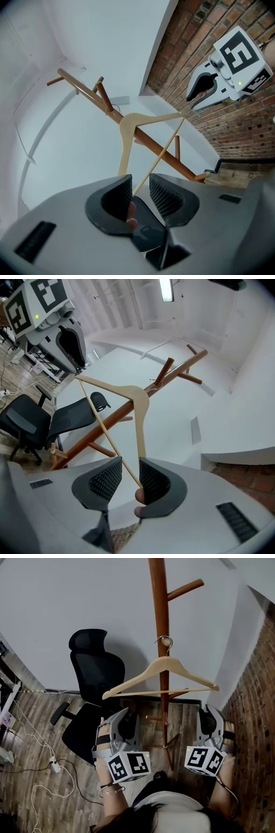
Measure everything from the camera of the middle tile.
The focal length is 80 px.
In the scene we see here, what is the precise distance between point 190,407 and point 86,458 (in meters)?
1.245

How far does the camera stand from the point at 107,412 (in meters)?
0.895

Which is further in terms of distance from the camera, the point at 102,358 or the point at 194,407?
the point at 102,358

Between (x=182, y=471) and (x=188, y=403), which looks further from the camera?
(x=188, y=403)

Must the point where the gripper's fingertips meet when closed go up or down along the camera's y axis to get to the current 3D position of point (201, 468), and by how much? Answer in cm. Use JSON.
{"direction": "down", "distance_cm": 30.8}

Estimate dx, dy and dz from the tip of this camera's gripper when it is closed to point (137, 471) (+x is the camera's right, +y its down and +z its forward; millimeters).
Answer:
(18, 429, 525)

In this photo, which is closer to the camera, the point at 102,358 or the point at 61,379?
the point at 102,358

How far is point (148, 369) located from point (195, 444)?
41.35 inches

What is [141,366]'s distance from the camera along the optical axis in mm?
1091

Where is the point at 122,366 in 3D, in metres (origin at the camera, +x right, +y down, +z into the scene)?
(-0.234, -0.819, 1.183)

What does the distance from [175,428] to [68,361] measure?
2.610 ft

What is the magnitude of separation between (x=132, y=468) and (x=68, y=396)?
1.643m

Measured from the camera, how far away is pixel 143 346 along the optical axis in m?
1.248

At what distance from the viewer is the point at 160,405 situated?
816 millimetres

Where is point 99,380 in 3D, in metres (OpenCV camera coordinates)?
(-0.616, -0.596, 1.184)

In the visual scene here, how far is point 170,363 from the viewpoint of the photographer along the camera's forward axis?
18.1 centimetres

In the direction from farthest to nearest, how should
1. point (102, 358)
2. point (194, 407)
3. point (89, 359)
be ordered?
point (89, 359) → point (102, 358) → point (194, 407)

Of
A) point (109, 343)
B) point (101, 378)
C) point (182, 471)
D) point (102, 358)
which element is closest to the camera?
point (182, 471)

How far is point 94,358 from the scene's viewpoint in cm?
252.0

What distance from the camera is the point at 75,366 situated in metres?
0.139

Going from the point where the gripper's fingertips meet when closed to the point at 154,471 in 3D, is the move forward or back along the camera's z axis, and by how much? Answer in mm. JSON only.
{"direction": "back", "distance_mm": 35}

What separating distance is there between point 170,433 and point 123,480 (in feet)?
1.858

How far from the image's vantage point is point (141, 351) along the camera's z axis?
1.185 meters

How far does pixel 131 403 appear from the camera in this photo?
0.235m

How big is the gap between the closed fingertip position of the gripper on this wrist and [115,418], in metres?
0.142

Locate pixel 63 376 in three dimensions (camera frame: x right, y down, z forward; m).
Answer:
(-2.397, -1.317, 1.905)

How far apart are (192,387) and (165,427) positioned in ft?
1.949
